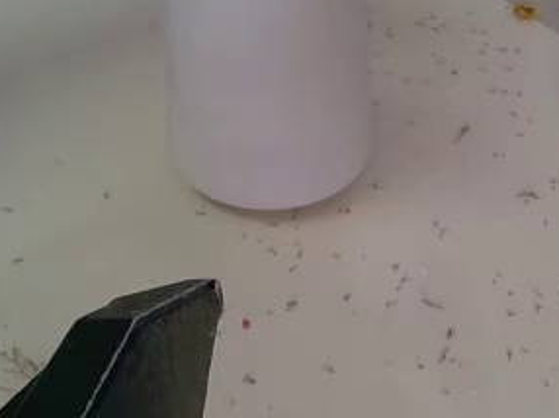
- depth reading for point [247, 18]: 25.0 cm
- point [10, 159] ↔ point [290, 301] distance: 13.3 cm
- point [10, 159] distance to camera: 32.8 cm
- camera range to point [290, 301]: 27.5 cm
- depth of point [288, 288]: 27.9 cm
- Distance (point [446, 270], point [63, 114]): 17.9 cm
- depth order point [446, 270] vs point [63, 114] - farther: point [63, 114]
